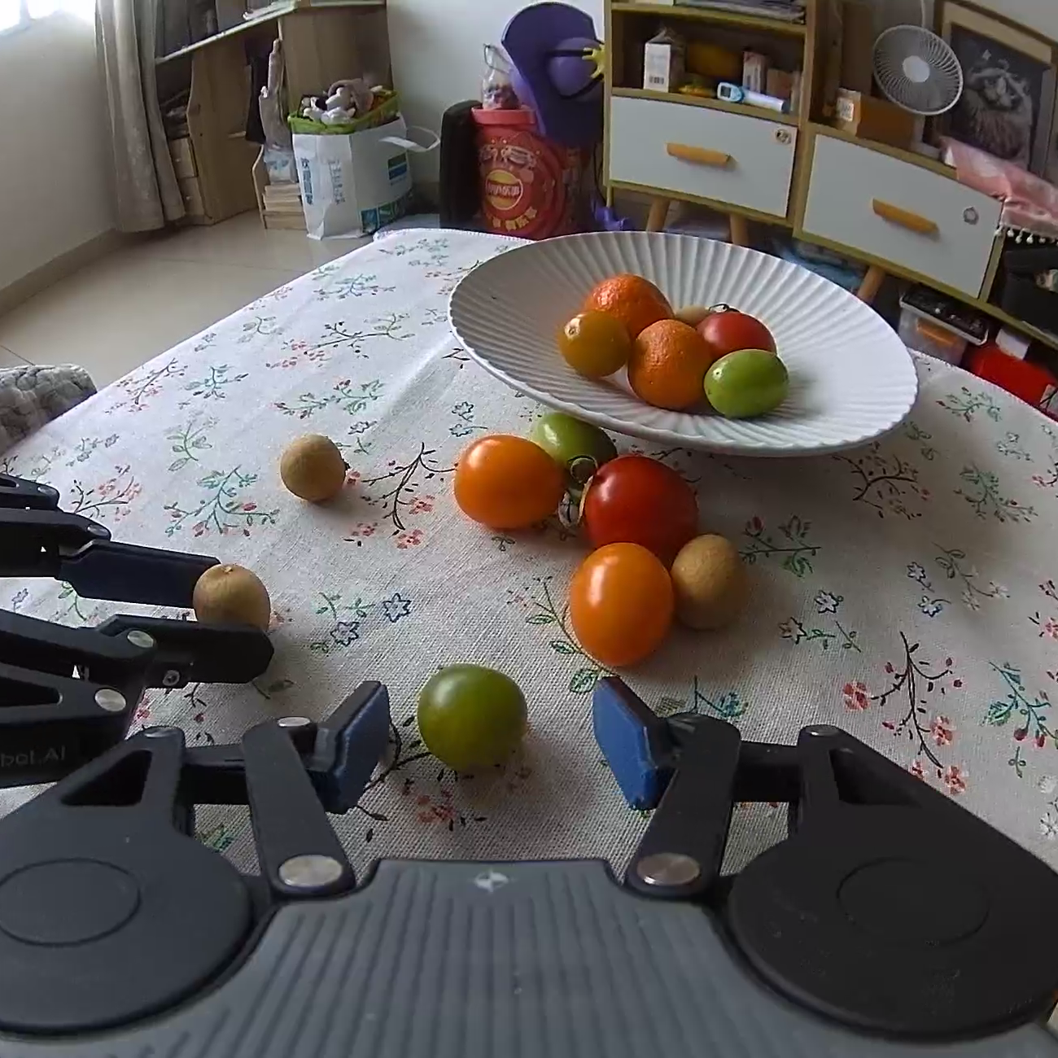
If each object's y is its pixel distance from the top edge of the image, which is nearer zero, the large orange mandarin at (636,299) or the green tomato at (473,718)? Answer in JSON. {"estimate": "the large orange mandarin"}
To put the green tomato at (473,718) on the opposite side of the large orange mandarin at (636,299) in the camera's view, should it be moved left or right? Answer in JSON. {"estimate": "right"}
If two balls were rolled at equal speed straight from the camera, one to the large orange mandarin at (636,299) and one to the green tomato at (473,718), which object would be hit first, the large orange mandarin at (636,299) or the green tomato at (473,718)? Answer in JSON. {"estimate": "the green tomato"}
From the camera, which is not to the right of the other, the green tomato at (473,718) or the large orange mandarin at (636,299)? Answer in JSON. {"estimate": "the green tomato"}
